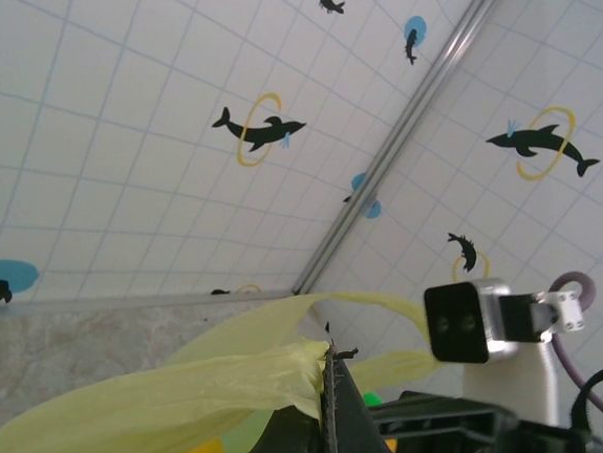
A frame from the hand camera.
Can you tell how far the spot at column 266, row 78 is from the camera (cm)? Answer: 62.6
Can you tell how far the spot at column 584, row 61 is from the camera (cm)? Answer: 70.0
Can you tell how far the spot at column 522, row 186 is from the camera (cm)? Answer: 74.7
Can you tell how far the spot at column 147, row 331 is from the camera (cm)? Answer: 63.5
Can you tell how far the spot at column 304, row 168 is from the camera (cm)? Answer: 79.5
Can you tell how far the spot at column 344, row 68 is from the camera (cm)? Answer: 70.9
